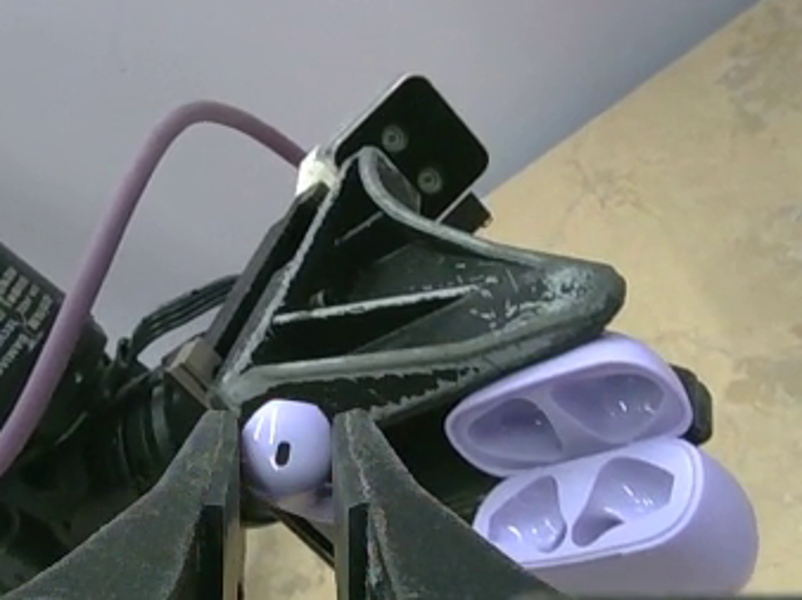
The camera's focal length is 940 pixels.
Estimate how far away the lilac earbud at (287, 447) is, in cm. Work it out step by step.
Physical size ≈ 1.5 cm
Edges: (287, 401), (287, 499)
Size in the image = 499 - 401 = 98 px
Depth = focal length × physical size / size in the image = 940 × 1.5 / 98 = 14.4 cm
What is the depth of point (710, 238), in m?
0.472
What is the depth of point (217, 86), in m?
0.656
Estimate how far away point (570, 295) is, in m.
0.159
